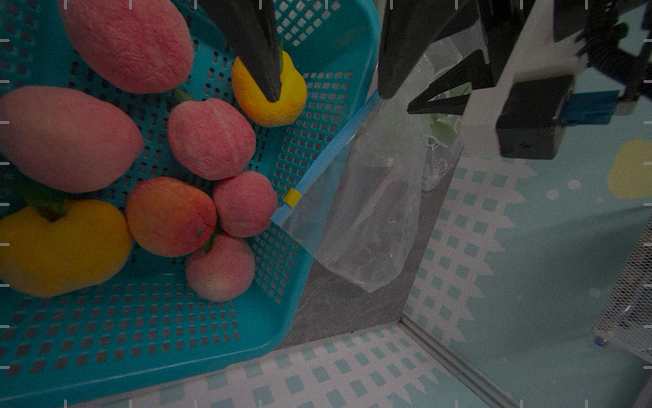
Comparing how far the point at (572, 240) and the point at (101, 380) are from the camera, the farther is the point at (572, 240).
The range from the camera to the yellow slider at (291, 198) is 21.0 cm.
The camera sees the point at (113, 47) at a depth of 15.0 cm.
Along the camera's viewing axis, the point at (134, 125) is 18.9 cm out.
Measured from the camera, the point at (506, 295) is 54.9 cm away.
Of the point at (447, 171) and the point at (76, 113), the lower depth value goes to the point at (76, 113).
